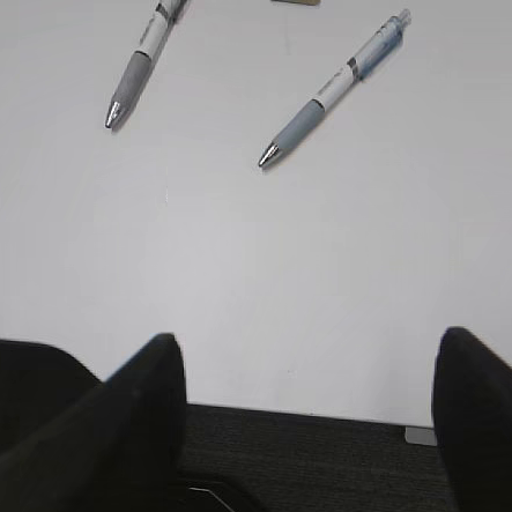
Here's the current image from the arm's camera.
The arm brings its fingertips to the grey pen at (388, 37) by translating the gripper 0.055 m right, 0.050 m up and 0.288 m forward.
